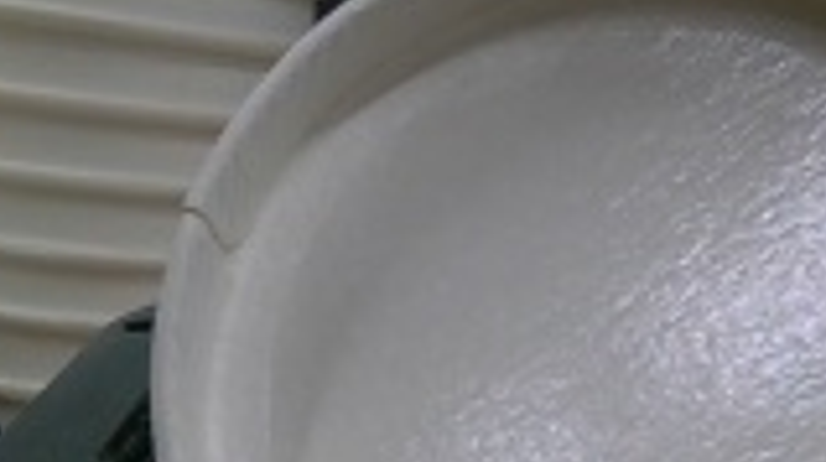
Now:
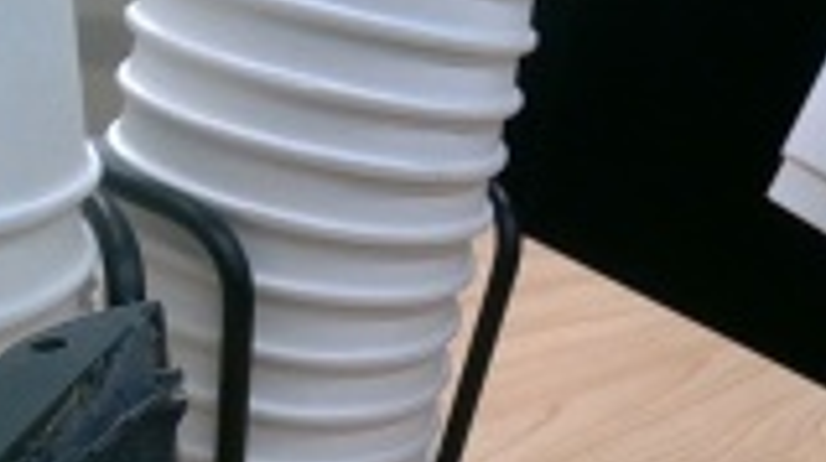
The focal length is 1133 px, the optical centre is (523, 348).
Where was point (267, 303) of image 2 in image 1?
out of view
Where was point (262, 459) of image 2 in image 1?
out of view
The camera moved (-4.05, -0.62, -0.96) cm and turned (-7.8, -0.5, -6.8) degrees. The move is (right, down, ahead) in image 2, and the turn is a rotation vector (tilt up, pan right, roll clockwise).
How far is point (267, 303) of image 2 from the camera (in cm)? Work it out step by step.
In image 1: out of view, so can't triangulate
Estimated depth ~ 23.1 cm
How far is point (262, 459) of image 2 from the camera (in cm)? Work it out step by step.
In image 1: out of view, so can't triangulate
Estimated depth ~ 24.5 cm
